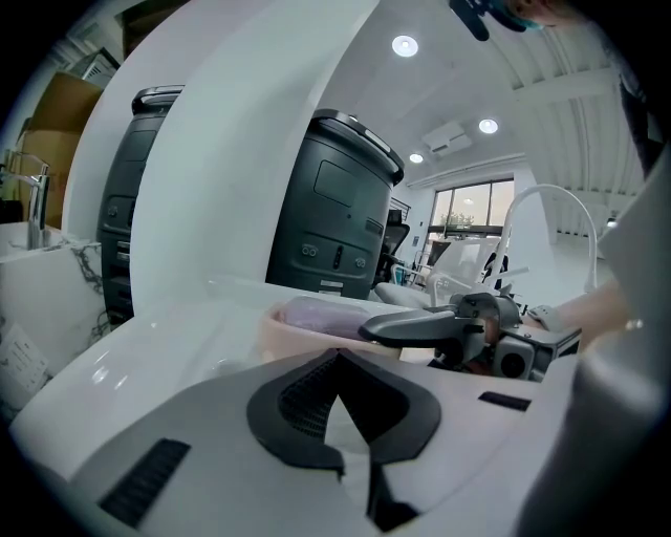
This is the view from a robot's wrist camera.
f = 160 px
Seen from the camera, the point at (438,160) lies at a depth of four hundred sixty-one centimetres.
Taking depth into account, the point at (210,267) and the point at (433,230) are seven hundred seven centimetres apart.
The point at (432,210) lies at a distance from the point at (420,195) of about seventy-nine centimetres.
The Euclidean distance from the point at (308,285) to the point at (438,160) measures seven hundred centimetres.
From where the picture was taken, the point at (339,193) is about fifty-one centimetres away.
